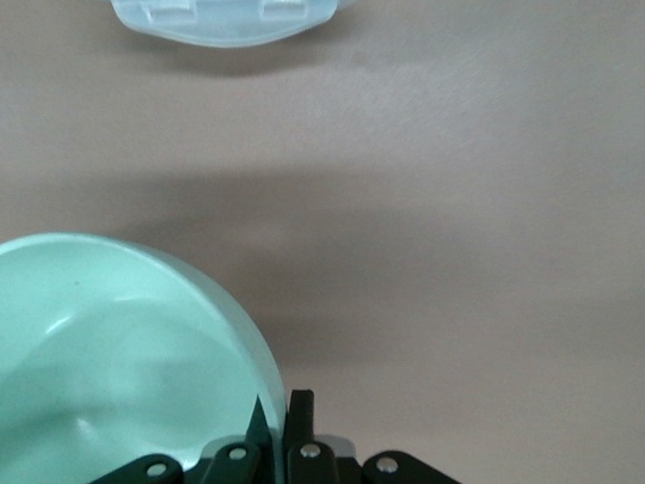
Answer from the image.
1. Can you estimate how far pixel (584,463) is from the bowl near (85,363)? (Unit: inches) Format: JSON
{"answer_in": 10.8}
2. Compute the depth of pixel (259,138) in camera coordinates. (Unit: inches) Format: JSON
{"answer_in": 9.3}
3. Estimate the distance between the camera and pixel (526,193). (Unit: inches) Format: JSON
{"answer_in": 9.5}
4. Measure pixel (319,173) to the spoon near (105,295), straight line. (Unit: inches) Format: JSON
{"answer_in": null}
